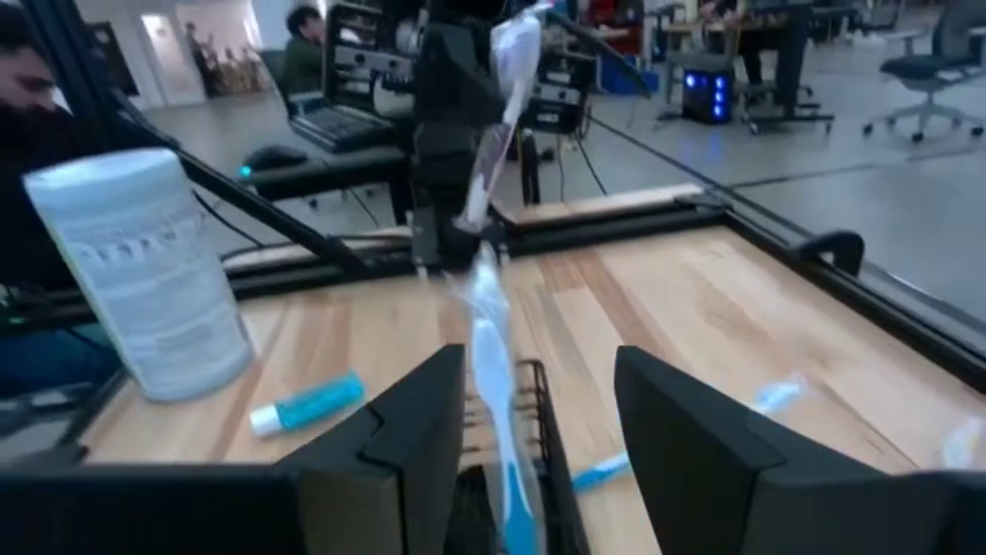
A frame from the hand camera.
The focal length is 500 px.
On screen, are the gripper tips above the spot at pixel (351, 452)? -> yes
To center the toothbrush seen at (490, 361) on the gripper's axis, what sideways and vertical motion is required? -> 1.2 centimeters left, 3.5 centimeters down
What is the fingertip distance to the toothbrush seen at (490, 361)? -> 7.3 centimeters
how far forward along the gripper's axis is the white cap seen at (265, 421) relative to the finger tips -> 24.3 centimeters
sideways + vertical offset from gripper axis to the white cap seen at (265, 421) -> 19.7 centimeters left, 19.6 centimeters down
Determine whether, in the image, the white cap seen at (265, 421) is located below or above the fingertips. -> below
